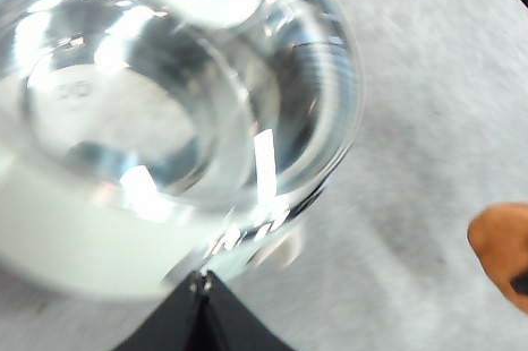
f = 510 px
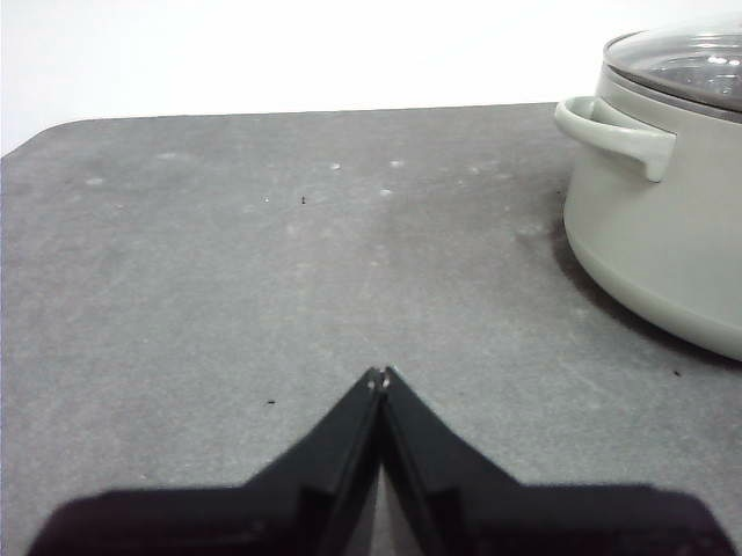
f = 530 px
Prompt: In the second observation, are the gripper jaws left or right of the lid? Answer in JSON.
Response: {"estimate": "left"}

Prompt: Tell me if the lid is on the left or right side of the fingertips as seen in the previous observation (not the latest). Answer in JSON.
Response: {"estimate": "left"}

